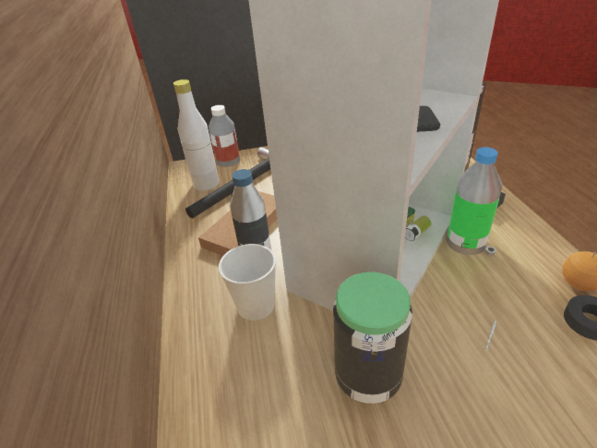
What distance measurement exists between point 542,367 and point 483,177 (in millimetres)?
278

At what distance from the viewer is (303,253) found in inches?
23.66

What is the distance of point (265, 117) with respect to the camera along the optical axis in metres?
0.495

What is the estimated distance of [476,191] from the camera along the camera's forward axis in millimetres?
639

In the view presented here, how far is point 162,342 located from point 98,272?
0.232m

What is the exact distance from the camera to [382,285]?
18.53 inches

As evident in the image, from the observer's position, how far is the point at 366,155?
44.5cm

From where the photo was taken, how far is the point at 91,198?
44.9 centimetres

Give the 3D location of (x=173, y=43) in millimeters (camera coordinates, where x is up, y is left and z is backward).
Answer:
(471, 325, -1104)

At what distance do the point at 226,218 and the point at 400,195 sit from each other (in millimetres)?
437

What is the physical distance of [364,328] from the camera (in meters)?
0.432

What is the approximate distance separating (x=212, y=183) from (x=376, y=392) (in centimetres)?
59.8

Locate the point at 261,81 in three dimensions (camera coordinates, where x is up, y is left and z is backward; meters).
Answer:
(0.159, 0.041, -0.468)

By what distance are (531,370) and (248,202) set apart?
0.456m

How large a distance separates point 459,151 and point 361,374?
1.380 ft

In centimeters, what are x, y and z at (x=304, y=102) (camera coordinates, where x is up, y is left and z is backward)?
(13.2, -0.6, -45.2)

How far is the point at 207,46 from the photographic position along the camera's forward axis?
44.29 inches

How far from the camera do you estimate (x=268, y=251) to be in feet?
2.044
